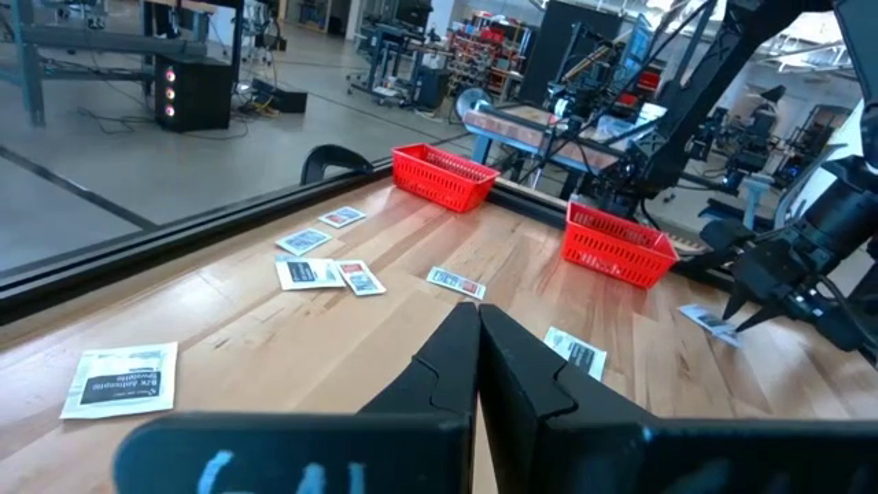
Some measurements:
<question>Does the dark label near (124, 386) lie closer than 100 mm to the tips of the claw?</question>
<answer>no</answer>
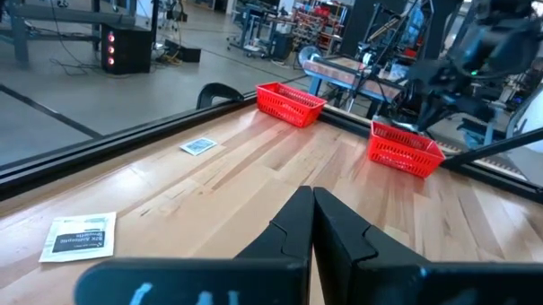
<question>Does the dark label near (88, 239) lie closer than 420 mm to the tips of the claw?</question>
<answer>yes</answer>
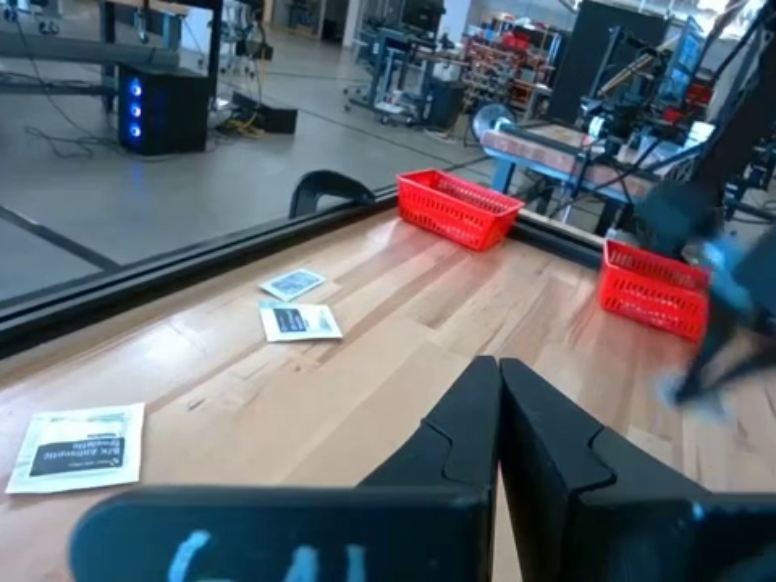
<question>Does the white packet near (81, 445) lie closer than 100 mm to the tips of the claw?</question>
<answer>no</answer>
